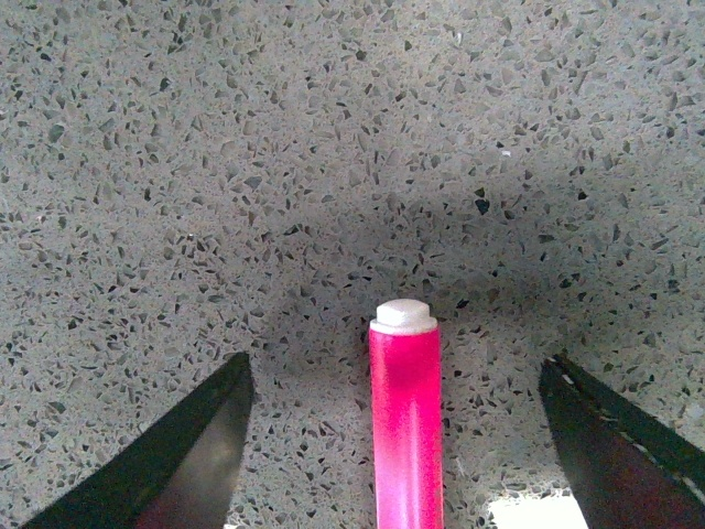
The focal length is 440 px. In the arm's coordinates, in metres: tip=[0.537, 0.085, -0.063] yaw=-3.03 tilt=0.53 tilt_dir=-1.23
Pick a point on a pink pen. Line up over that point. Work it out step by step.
Pink pen: pixel (404, 336)
Spot straight below the gripper: (387, 368)
Gap right in the picture: about 0.004 m
Gap up in the picture: about 0.009 m
Picture right, in the arm's axes = (cos(yaw), sin(yaw)) = (cos(-3.03), sin(-3.03)) = (-0.994, -0.111)
Picture up, in the arm's axes = (-sin(yaw), cos(yaw)) = (0.111, -0.994)
Move = gap right * picture right + gap up * picture up = 0.004 * (-0.994, -0.111) + 0.009 * (0.111, -0.994) = (-0.003, -0.009) m
Target = tip + move = (0.537, 0.085) + (-0.003, -0.009) = (0.534, 0.076) m
Length of the move = sqrt((-0.003)^2 + (-0.009)^2) = 0.009 m
Lined up already (within 0.02 m)? 0.009 < 0.02, so yes
